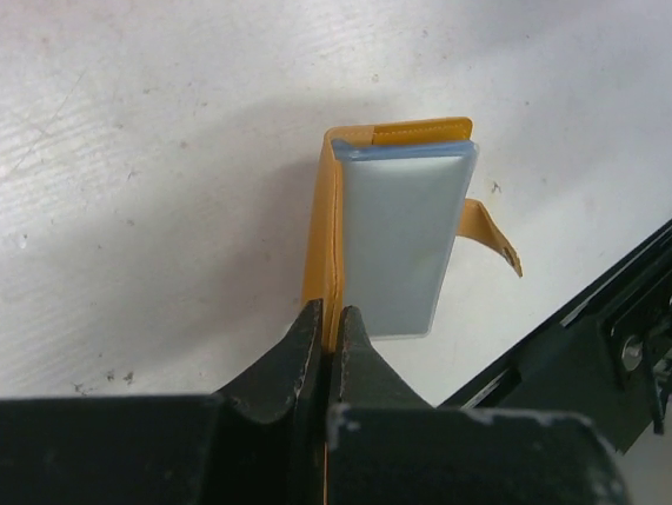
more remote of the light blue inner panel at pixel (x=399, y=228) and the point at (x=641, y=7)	The point at (x=641, y=7).
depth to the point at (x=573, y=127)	320 mm.
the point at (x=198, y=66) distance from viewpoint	201 mm.
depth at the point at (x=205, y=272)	209 mm.
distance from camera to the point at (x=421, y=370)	272 mm.
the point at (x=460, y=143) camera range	180 mm.
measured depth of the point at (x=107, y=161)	188 mm.
